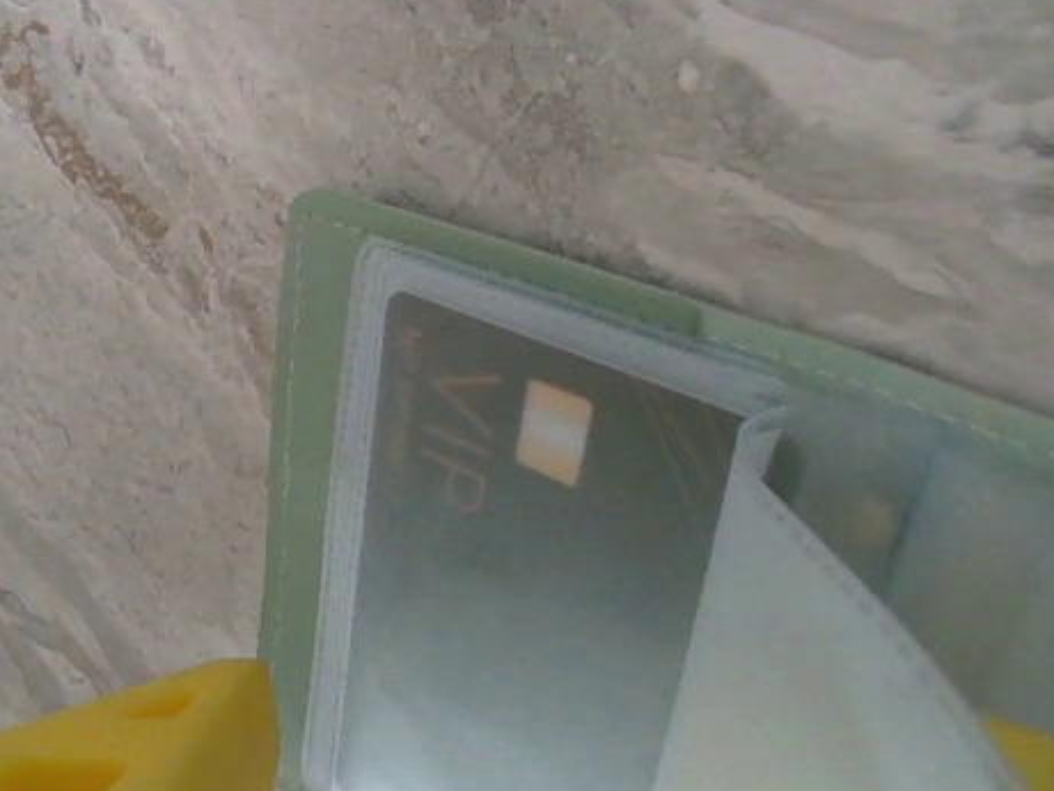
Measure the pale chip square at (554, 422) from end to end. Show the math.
Actual span ≈ 1.1 cm
Endpoints: (545, 476), (561, 390)
Span in pixels = √((561 − 545)² + (476 − 390)²) = 87 px
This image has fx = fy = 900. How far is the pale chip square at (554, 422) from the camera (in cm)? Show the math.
Depth = focal length × actual span ÷ span in pixels = 900 × 1.1 ÷ 87 = 11.4 cm
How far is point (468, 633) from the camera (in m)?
0.128
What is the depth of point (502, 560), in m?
0.121
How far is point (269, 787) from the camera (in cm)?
9.3
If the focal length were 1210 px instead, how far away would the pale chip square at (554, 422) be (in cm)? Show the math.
Depth = focal length × actual span ÷ span in pixels = 1210 × 1.1 ÷ 87 = 15.3 cm
